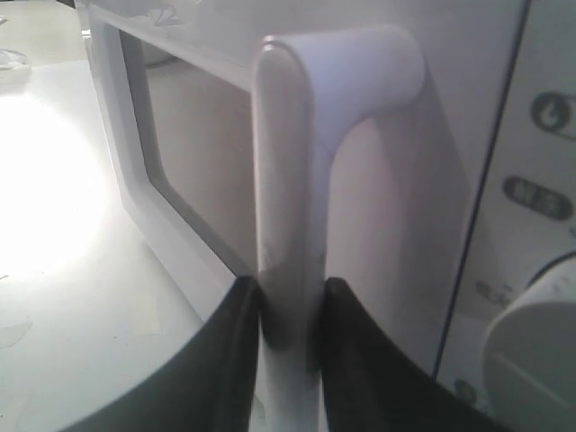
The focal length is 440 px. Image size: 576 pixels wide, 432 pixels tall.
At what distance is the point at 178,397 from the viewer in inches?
2.56

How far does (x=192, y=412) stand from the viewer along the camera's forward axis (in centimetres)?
6.1

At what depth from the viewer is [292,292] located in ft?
0.34

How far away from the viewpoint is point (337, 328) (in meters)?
0.09

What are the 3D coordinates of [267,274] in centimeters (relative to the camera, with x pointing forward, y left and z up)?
(10.8, 0.5, -1.9)

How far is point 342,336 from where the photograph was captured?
88 millimetres

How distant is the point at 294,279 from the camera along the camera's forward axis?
10.3cm

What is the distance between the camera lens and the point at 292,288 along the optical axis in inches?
4.11

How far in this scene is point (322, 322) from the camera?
0.09m

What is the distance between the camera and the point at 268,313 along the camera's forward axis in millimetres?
96

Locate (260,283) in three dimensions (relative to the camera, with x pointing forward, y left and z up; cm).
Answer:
(11.2, 0.7, -2.2)

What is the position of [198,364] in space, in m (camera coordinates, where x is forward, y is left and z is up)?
(0.075, 0.015, -0.028)
